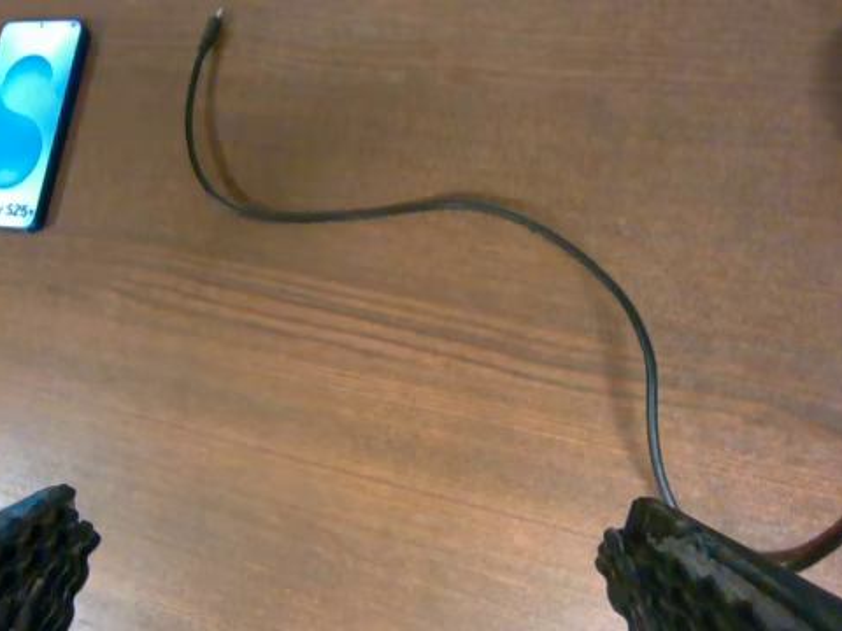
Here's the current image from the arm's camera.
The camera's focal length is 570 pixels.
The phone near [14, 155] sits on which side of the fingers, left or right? Left
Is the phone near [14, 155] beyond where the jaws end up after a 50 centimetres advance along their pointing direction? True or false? False
